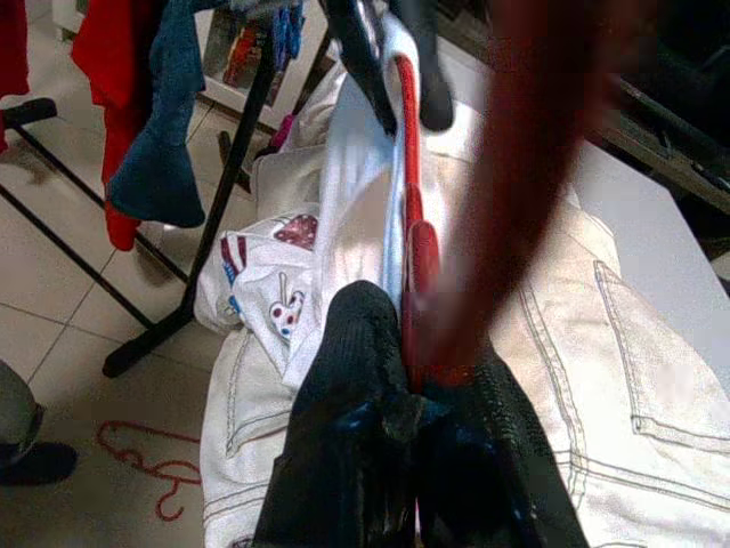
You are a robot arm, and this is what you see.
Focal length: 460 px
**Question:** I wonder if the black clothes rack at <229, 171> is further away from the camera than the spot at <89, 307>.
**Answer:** No

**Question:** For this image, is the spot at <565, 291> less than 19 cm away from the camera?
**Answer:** No

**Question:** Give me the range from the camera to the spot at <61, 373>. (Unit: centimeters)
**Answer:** 89.3 cm

